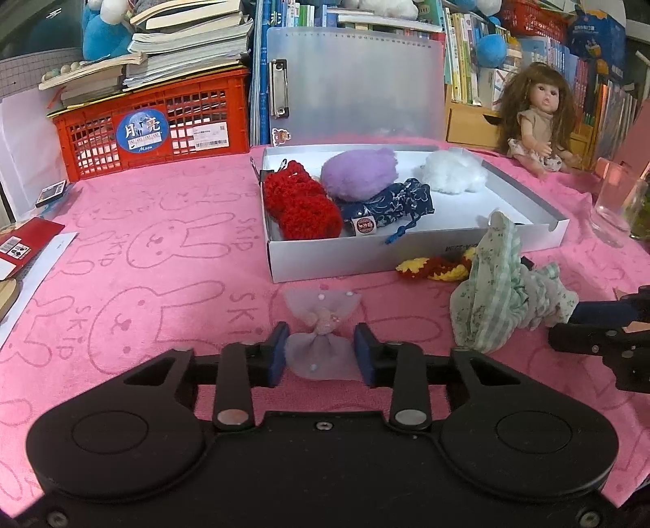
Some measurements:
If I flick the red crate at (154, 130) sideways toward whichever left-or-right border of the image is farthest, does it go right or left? right
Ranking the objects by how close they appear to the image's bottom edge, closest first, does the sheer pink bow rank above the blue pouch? yes
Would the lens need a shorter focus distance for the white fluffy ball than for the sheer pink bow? no
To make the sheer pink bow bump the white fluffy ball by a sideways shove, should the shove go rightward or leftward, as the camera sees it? rightward
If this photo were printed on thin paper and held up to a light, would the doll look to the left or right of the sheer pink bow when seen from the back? left
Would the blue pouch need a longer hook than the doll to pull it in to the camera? no
